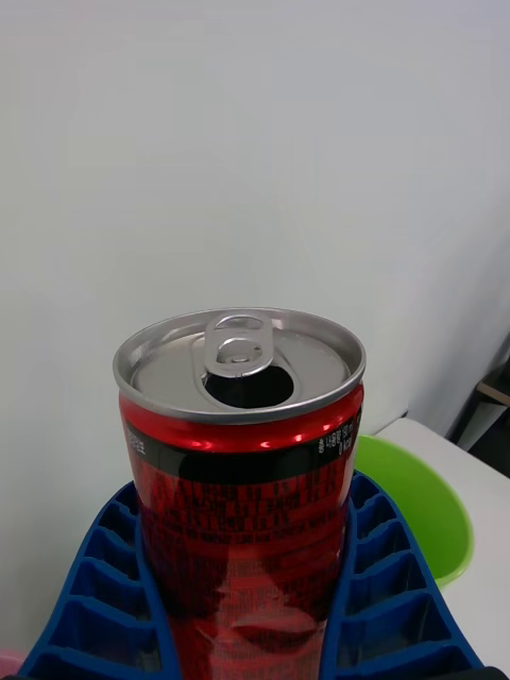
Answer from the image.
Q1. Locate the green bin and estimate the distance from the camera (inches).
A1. 420,520, 16.0 inches

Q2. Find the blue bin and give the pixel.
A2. I don't see the blue bin anywhere in the frame.

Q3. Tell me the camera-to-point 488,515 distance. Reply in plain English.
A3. That's 26.5 inches.

